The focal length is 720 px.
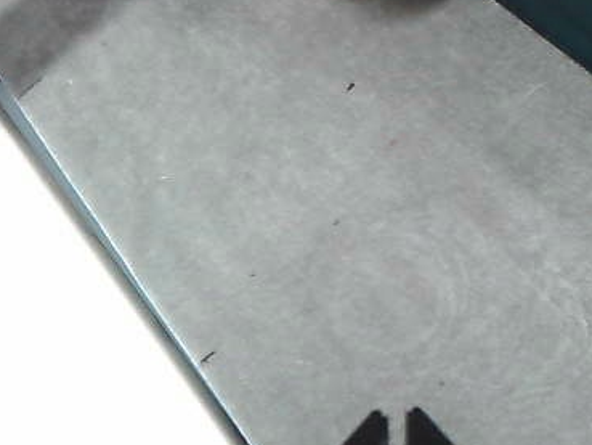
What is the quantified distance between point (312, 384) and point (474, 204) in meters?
0.11

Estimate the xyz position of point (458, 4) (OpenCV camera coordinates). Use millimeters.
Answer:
(86, -115, 381)

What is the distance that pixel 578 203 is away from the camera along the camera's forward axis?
31.6 centimetres

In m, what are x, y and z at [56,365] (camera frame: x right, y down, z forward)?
(-0.122, 0.074, 0.391)

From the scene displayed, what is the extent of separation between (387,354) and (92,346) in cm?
15.8

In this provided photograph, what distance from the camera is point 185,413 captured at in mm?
353

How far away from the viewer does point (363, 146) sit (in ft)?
1.22

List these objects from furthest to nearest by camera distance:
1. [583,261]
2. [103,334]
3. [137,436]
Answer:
[103,334], [137,436], [583,261]

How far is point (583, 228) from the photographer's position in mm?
311

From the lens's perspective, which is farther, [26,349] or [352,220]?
[26,349]

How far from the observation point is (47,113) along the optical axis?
18.29 inches

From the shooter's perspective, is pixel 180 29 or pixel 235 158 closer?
pixel 235 158

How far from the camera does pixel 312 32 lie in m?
0.41

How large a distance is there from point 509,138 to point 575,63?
50 mm

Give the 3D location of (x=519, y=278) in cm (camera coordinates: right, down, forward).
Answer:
(10.0, 2.5, 31.4)

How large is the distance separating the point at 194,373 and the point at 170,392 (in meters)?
0.01

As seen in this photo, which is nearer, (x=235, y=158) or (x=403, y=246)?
(x=403, y=246)

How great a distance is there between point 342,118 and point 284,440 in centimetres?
16.6

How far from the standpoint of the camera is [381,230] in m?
0.35

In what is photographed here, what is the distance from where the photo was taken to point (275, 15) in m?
0.43

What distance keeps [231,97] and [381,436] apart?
1.073ft

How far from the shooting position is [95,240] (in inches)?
16.46

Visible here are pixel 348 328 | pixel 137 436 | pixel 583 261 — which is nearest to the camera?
pixel 583 261
